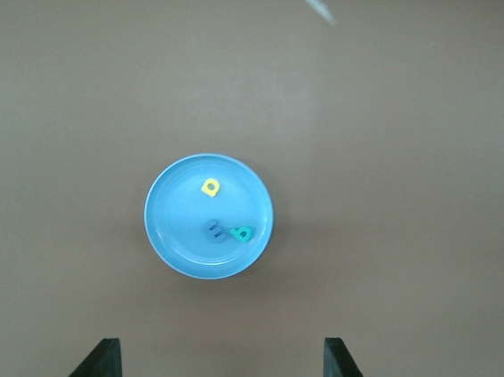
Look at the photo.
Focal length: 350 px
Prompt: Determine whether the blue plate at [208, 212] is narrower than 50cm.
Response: yes

